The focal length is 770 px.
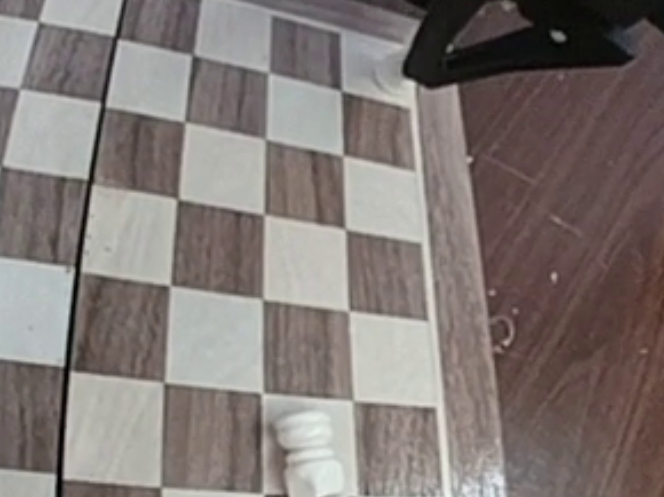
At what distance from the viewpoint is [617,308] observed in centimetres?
33.7

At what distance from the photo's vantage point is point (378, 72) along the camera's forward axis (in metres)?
0.308

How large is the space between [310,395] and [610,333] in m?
0.161

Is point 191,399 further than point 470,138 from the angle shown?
No

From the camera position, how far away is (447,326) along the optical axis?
26.6 centimetres

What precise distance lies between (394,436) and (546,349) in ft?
0.328

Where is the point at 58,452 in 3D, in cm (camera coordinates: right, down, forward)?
(-7.5, 5.5, 19.7)

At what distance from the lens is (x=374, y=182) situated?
11.07 inches

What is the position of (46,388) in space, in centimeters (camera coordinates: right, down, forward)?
(-8.0, 3.8, 20.3)

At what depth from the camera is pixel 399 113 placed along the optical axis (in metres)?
0.303

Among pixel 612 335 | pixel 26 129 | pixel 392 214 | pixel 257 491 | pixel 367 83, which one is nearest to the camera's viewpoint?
pixel 257 491

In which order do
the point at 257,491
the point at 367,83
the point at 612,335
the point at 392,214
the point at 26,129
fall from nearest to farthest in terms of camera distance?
the point at 257,491 < the point at 26,129 < the point at 392,214 < the point at 367,83 < the point at 612,335

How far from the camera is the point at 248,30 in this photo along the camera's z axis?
290 mm

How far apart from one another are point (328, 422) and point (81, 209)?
99mm

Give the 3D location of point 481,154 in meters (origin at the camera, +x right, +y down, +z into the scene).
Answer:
(0.068, -0.043, 0.345)

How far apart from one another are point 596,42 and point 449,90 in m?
0.105

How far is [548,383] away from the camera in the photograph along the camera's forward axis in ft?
0.990

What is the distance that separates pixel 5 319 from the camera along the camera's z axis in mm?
207

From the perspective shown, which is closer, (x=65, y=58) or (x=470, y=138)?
(x=65, y=58)

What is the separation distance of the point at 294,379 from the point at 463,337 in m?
0.067

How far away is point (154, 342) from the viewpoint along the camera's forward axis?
0.222 meters

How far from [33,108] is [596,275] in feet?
0.817
